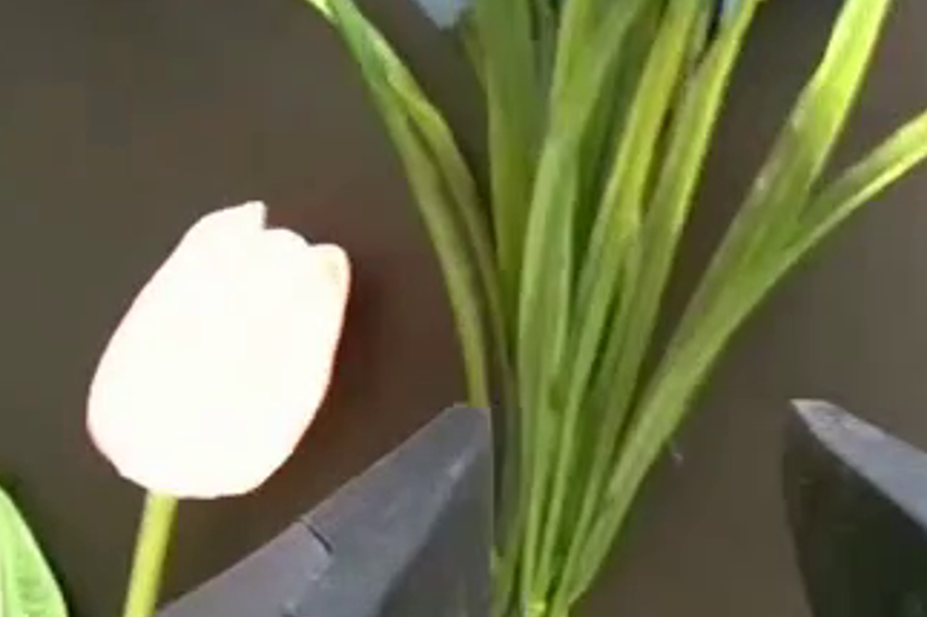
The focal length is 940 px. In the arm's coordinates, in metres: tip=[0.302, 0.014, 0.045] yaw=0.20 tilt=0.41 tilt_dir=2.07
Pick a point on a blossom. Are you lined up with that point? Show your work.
Blossom: at (216, 365)
Going straight down, the gripper lands at: (661, 406)
Offset right in the image: about -0.067 m
Offset up in the image: about 0.006 m
Image right, in the arm's axes = (cos(yaw), sin(yaw)) = (cos(0.20), sin(0.20)) = (0.980, 0.199)
Image up, in the arm's axes = (-sin(yaw), cos(yaw)) = (-0.199, 0.980)
Move = offset right * image right + offset up * image up = -0.067 * (0.980, 0.199) + 0.006 * (-0.199, 0.980) = (-0.067, -0.007) m
New position = tip + move = (0.302, 0.014) + (-0.067, -0.007) = (0.235, 0.007) m
Distance to move = sqrt((-0.067)^2 + (-0.007)^2) = 0.067 m
Lined up (within 0.02 m)? 0.067 >= 0.02, so no
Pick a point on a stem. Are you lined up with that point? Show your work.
Stem: at (153, 578)
Going straight down, the gripper lands at: (661, 406)
Offset right in the image: about -0.088 m
Offset up in the image: about -0.032 m
Image right, in the arm's axes = (cos(yaw), sin(yaw)) = (cos(0.20), sin(0.20)) = (0.980, 0.199)
Image up, in the arm's axes = (-sin(yaw), cos(yaw)) = (-0.199, 0.980)
Move = offset right * image right + offset up * image up = -0.088 * (0.980, 0.199) + (-0.032) * (-0.199, 0.980) = (-0.080, -0.049) m
New position = tip + move = (0.302, 0.014) + (-0.080, -0.049) = (0.222, -0.035) m
Distance to move = sqrt((-0.080)^2 + (-0.049)^2) = 0.094 m
Lined up (within 0.02 m)? 0.094 >= 0.02, so no
